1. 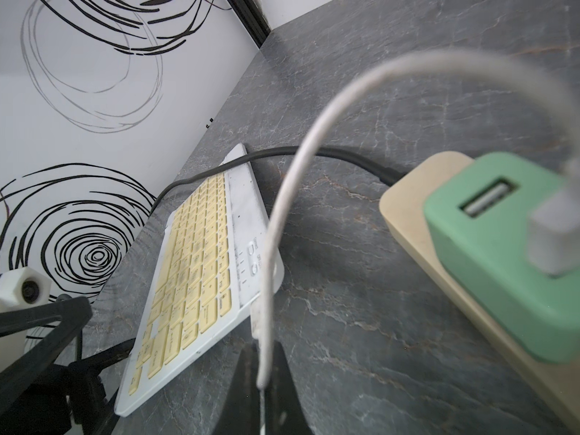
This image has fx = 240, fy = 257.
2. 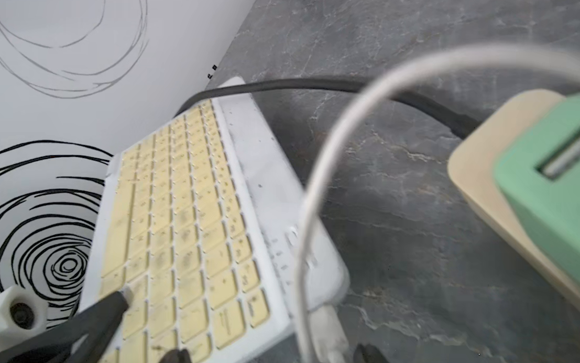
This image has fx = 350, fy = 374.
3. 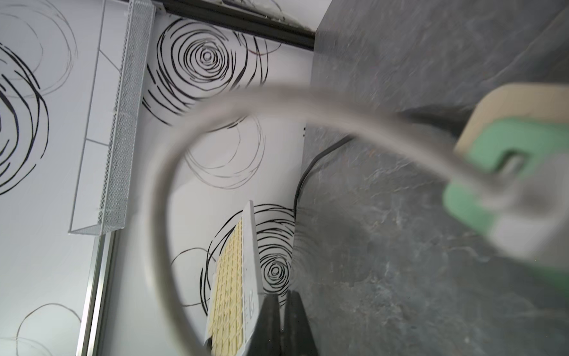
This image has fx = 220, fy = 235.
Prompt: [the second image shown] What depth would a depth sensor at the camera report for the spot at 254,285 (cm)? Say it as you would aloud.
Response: sixteen centimetres

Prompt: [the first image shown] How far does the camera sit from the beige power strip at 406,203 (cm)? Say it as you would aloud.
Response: thirteen centimetres

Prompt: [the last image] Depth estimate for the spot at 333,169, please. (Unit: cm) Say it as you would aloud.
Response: thirty-one centimetres

